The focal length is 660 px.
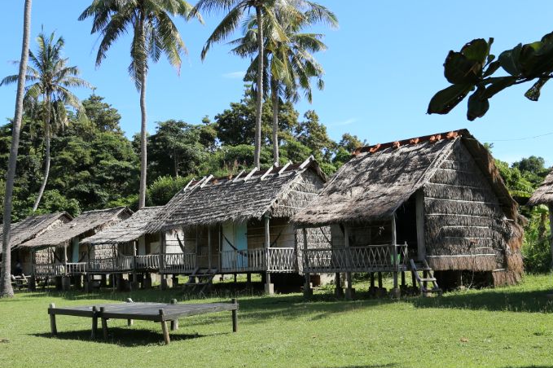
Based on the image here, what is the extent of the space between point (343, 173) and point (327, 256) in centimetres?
308

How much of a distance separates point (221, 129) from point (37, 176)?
586 inches

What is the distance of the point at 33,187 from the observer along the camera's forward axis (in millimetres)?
50990

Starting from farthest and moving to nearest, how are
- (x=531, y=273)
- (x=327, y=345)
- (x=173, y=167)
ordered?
(x=173, y=167)
(x=531, y=273)
(x=327, y=345)

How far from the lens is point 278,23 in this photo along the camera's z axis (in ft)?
99.7

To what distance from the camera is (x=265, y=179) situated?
26.1 metres

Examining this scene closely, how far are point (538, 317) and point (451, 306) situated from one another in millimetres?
2686

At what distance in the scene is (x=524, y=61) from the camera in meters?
3.79

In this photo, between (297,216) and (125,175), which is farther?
(125,175)

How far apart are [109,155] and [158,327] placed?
1560 inches

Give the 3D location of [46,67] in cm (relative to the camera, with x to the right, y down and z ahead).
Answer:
(-1497, -756, 4273)

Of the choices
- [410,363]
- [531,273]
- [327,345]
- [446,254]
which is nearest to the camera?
[410,363]

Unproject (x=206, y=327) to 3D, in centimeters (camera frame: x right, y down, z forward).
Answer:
(-146, 300, 1361)

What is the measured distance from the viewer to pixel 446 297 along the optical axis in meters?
17.5

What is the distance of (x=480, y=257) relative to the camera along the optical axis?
20.8 meters

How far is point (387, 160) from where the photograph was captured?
859 inches

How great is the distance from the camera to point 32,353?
35.7 ft

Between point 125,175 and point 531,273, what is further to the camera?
point 125,175

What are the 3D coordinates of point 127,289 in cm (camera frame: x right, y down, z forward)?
(-692, 489, 3016)

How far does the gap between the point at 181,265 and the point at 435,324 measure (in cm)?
1677

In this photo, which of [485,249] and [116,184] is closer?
[485,249]

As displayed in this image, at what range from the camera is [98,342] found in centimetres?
1218

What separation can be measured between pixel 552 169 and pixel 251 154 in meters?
30.3
